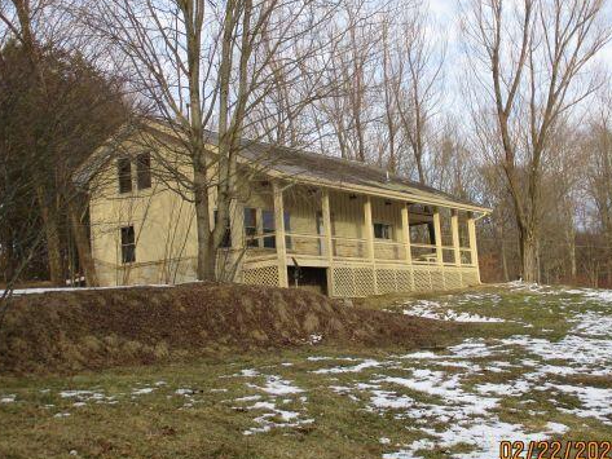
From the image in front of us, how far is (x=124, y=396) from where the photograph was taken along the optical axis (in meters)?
6.81

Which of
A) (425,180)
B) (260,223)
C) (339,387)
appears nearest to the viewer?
(339,387)

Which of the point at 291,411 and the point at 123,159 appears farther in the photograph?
the point at 123,159

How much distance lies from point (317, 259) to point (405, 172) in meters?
19.4

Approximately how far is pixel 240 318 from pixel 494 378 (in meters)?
4.58

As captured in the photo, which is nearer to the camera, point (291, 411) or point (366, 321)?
point (291, 411)

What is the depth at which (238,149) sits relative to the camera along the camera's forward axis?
42.1 ft

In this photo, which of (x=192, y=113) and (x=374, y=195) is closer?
(x=192, y=113)

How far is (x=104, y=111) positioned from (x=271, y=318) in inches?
176

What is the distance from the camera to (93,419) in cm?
574

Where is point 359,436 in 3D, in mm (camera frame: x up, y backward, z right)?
(-1865, -6048, 479)

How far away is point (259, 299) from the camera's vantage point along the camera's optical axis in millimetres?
12237

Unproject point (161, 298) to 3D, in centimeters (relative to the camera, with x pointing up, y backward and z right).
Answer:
(-112, -1114, -237)

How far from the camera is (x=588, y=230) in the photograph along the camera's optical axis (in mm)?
50350

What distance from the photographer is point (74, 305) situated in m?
10.0

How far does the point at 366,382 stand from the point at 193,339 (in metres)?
3.29

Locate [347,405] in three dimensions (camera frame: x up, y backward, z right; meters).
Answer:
(-1.85, -7.06, 0.44)

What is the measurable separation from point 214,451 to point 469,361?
5.82 metres

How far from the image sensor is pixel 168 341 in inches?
398

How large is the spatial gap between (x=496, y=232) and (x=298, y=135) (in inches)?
1479

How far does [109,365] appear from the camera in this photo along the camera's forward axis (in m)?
8.89

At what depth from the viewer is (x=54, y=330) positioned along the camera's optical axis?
9309 mm

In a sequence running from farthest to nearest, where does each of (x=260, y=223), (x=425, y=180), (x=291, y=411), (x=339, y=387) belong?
1. (x=425, y=180)
2. (x=260, y=223)
3. (x=339, y=387)
4. (x=291, y=411)
